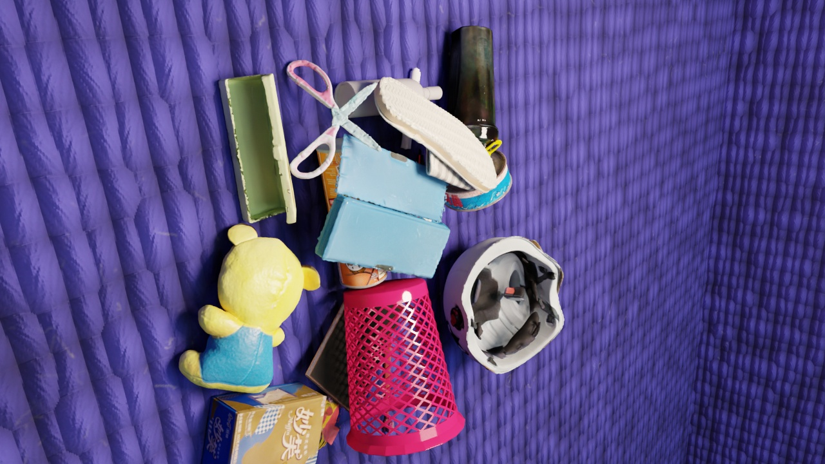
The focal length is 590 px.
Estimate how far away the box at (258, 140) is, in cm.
76.3
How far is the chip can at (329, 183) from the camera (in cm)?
88.1
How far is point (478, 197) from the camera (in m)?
1.028
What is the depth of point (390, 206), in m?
0.835
